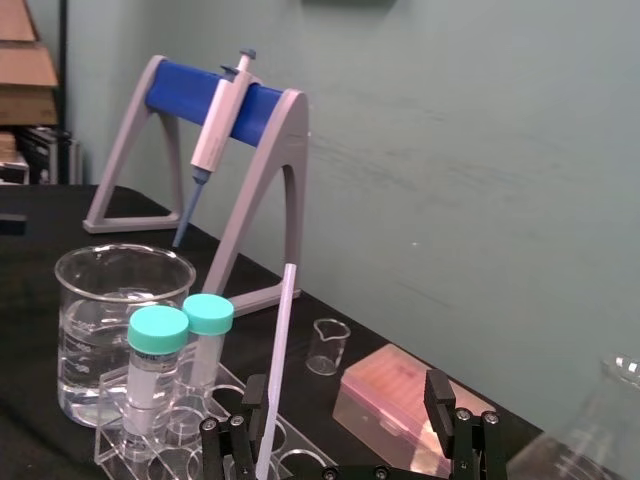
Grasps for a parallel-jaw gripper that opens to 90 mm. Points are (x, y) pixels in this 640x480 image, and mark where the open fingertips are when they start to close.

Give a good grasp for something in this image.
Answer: [[298, 342], [351, 359]]

